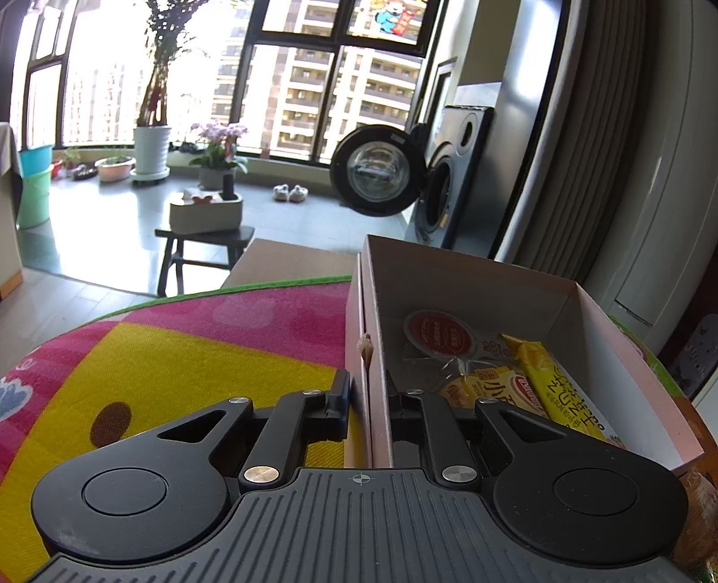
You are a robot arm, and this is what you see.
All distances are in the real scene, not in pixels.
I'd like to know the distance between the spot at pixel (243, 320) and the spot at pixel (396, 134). Around 161.0 cm, point to point.
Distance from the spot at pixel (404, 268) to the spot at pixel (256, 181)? About 245.2 cm.
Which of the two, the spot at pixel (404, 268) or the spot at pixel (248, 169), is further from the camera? The spot at pixel (248, 169) is further away.
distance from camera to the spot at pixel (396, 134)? About 157.3 cm.
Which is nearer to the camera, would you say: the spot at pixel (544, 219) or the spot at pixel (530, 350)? The spot at pixel (530, 350) is nearer the lens.
